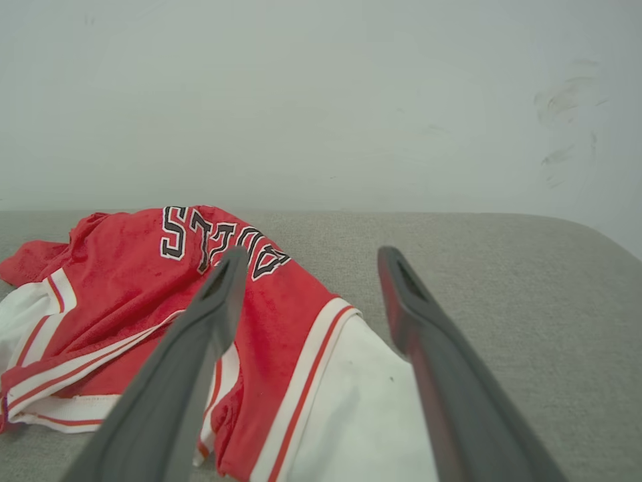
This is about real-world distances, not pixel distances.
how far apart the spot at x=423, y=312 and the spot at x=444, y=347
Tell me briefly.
Looks like 0.4 inches.
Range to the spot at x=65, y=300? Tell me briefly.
Its depth is about 10.6 inches.
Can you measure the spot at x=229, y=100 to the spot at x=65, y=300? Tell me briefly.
15.6 inches
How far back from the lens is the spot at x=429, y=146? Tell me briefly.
The depth is 21.8 inches.
